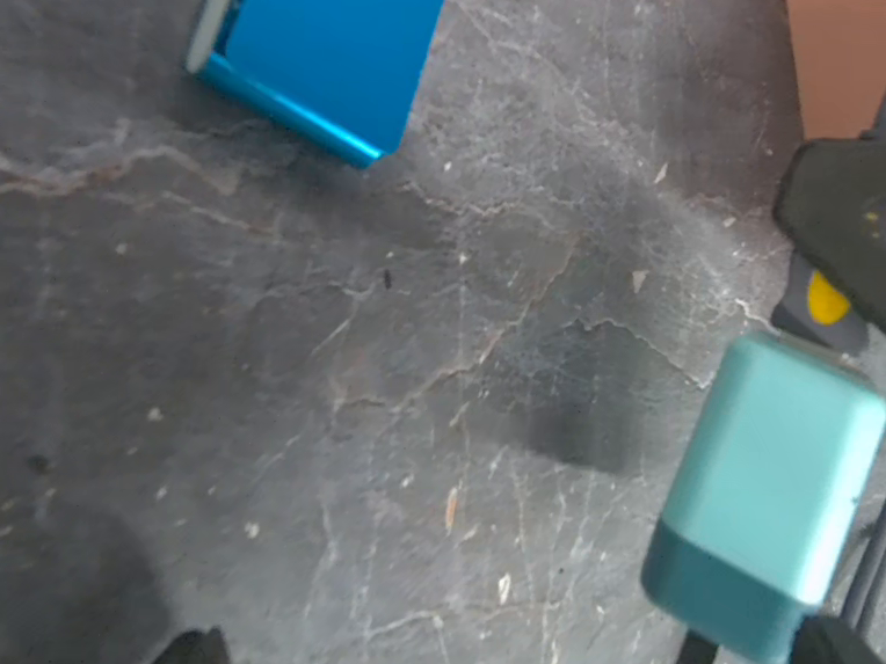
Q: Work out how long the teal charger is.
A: Around 4.8 cm
